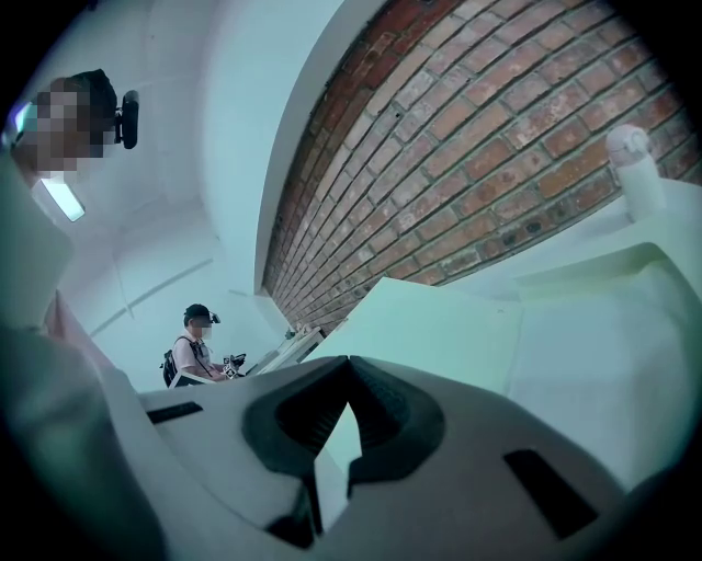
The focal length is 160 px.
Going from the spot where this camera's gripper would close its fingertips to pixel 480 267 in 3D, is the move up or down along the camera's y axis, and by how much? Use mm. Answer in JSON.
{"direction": "up", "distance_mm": 74}

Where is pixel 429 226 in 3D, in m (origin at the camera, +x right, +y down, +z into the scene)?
(0.205, -0.131, 0.403)

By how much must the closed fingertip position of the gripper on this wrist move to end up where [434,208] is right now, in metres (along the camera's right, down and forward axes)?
(0.216, -0.222, 0.266)

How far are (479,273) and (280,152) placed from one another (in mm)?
728

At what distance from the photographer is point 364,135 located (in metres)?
0.384

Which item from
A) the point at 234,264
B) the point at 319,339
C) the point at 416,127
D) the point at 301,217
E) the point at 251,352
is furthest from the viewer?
the point at 234,264

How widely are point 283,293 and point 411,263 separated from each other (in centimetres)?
124.0

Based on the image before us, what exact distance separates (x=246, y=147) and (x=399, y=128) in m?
0.637

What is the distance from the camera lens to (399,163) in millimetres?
372

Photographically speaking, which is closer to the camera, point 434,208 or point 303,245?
point 434,208

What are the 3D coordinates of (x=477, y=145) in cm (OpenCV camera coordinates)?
(26.5, -27.5, 24.1)

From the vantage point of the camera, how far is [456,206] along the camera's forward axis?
0.336 meters

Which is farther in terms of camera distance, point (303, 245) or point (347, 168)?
point (303, 245)

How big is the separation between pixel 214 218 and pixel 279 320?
1482mm

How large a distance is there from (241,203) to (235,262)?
119.1 centimetres

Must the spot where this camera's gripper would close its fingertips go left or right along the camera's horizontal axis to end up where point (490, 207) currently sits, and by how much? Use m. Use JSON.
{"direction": "right", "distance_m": 0.314}

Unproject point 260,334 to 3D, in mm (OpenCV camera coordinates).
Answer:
(-1031, 668, 1683)

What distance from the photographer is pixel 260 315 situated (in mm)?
1753

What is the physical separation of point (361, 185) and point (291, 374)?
0.521 m

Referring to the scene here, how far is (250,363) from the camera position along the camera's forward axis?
1543 mm

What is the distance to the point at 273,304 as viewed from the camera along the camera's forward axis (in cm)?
184.4

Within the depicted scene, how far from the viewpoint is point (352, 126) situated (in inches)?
15.22

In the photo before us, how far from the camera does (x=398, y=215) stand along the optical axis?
445 millimetres

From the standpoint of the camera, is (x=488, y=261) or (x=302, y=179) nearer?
(x=488, y=261)

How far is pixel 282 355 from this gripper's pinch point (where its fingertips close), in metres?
1.159

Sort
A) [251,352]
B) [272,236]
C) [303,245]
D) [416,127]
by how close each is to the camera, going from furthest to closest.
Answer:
[251,352] → [272,236] → [303,245] → [416,127]

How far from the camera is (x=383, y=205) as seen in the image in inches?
18.15
